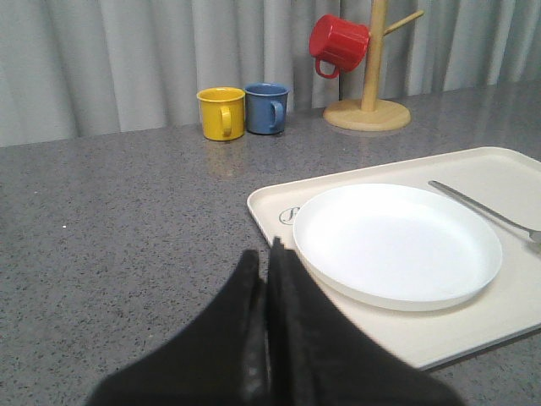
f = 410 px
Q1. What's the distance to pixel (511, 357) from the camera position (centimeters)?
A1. 28.5 cm

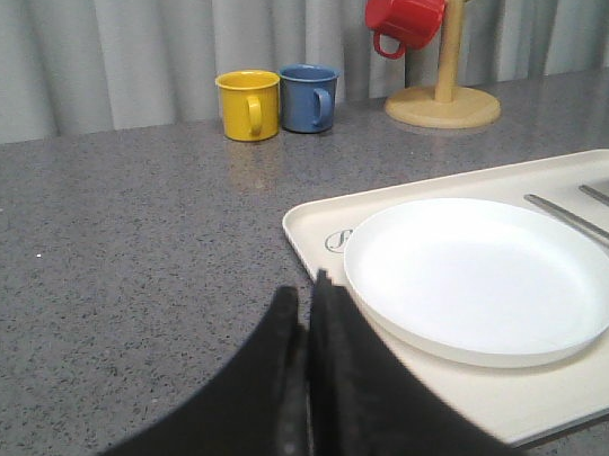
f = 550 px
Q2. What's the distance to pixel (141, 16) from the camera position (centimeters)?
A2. 64.8 cm

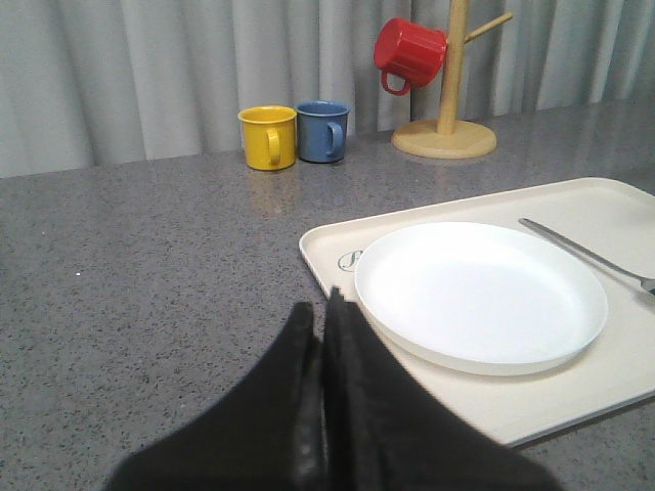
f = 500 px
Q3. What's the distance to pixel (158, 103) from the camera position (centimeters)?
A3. 67.8 cm

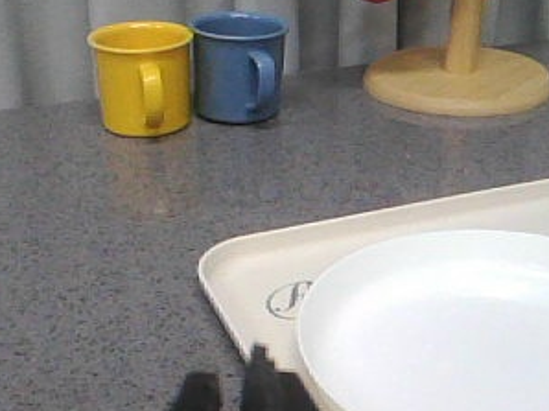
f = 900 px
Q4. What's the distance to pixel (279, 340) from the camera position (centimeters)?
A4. 42.1 cm

